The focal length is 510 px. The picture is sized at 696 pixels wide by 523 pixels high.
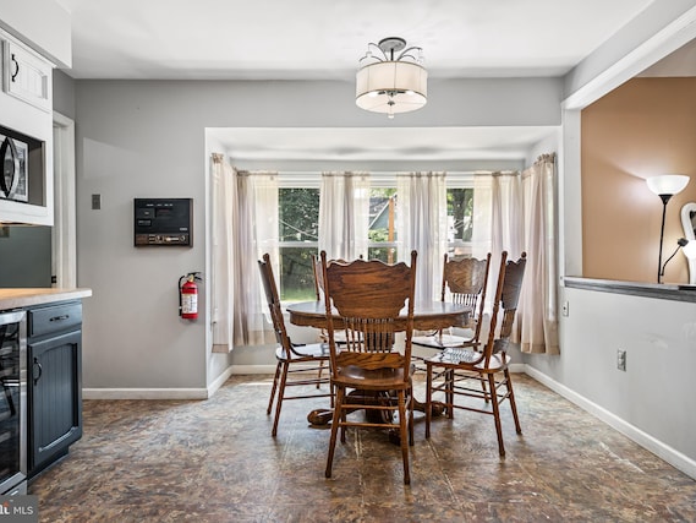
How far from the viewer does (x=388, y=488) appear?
2380 millimetres

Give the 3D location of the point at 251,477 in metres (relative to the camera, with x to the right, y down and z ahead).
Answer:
(-0.47, 1.06, 2.52)

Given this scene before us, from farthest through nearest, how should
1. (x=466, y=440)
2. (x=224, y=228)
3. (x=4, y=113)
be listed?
1. (x=224, y=228)
2. (x=466, y=440)
3. (x=4, y=113)

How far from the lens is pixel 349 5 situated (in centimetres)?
289

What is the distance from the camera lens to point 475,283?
388 cm

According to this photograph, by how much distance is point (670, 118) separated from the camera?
3.91 meters

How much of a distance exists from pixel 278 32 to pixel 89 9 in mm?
1078

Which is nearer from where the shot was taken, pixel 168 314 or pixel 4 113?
pixel 4 113

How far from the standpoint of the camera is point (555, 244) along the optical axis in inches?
161

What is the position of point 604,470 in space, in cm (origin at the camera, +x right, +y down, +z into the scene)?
(129, 105, 259)

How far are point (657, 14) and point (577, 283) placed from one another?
178 centimetres

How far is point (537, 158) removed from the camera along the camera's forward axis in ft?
14.7

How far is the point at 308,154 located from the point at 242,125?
971 millimetres

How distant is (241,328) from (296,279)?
0.74 metres

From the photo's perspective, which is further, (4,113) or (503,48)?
(503,48)

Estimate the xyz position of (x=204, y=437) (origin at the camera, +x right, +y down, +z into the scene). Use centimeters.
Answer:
(-86, 106, 309)

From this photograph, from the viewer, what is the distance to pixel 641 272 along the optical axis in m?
3.94

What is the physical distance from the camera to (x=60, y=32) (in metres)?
2.89

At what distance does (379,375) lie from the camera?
8.65 ft

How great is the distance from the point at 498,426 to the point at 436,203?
2.56 meters

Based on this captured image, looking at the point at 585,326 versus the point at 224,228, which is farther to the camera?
the point at 224,228

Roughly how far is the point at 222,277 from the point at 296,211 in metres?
1.10

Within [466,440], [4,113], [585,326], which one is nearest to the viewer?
[4,113]
